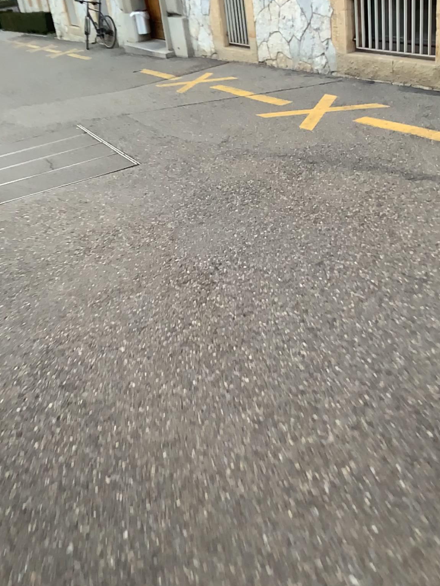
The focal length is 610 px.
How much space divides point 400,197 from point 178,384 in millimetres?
1916

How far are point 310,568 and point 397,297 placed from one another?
1.33m

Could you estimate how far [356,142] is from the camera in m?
4.55

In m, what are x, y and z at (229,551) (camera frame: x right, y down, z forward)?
(0.03, 0.68, 1.61)

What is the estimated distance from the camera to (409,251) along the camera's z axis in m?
2.88

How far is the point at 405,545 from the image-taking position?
152 cm

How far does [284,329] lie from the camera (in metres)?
2.50

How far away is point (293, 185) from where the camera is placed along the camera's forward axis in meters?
4.01

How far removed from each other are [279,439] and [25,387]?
1119 mm

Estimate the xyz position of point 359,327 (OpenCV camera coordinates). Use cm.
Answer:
(56, 13, 241)

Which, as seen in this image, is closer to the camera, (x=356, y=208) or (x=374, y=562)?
(x=374, y=562)

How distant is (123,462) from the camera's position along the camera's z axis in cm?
198

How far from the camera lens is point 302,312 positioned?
2.59 m

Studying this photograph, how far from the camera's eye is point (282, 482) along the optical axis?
5.84 feet

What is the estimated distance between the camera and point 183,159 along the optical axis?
195 inches

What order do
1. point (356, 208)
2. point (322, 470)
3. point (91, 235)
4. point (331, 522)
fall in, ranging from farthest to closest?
point (91, 235), point (356, 208), point (322, 470), point (331, 522)

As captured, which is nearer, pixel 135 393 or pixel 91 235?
pixel 135 393

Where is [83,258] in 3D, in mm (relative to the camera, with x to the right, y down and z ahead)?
(-797, -205, 3570)

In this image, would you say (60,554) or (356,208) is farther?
(356,208)

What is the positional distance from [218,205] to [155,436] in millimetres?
2138

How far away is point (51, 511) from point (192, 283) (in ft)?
4.59

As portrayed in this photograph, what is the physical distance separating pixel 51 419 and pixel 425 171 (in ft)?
8.89

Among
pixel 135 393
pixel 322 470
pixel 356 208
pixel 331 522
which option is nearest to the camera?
pixel 331 522
